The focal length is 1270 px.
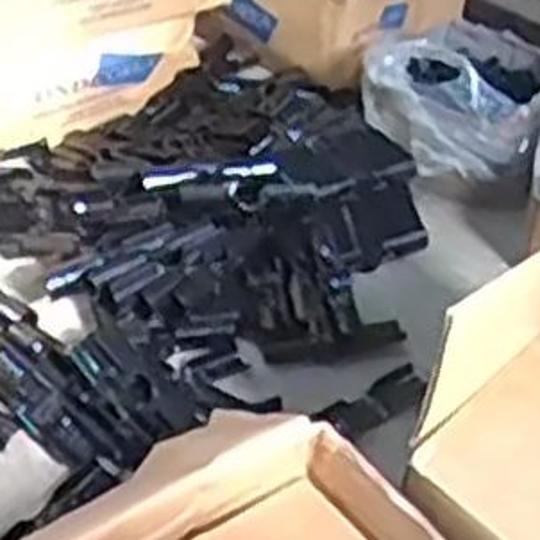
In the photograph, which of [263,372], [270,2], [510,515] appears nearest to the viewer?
[510,515]

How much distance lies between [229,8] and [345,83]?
158 mm

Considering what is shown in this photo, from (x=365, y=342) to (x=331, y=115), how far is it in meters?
0.299

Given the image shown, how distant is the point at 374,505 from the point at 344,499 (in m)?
0.040

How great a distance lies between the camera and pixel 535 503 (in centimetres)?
85.2

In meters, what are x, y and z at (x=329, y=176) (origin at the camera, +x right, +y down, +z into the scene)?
(0.060, -0.094, 1.265)

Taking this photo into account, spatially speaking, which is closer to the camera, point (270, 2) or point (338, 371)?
point (338, 371)

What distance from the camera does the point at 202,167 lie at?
48.22 inches

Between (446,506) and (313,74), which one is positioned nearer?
(446,506)

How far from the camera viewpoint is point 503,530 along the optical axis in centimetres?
85.0

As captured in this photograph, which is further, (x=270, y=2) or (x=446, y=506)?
(x=270, y=2)

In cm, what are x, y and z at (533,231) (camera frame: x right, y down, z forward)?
(26.1, -3.8, 123.8)

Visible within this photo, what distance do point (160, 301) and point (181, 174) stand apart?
14.2 centimetres

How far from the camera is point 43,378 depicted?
1.081m

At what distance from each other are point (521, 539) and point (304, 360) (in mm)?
338

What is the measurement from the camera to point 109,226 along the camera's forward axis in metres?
1.197

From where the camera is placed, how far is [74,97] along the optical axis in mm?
1330

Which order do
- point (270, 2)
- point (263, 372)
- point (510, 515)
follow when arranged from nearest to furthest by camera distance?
1. point (510, 515)
2. point (263, 372)
3. point (270, 2)

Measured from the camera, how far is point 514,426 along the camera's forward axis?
2.900 feet

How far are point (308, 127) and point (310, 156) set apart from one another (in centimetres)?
4.9

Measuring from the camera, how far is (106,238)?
1.187 meters

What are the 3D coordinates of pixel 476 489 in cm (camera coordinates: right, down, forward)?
(14.1, 15.0, 86.5)

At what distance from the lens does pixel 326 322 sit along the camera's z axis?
1154 mm
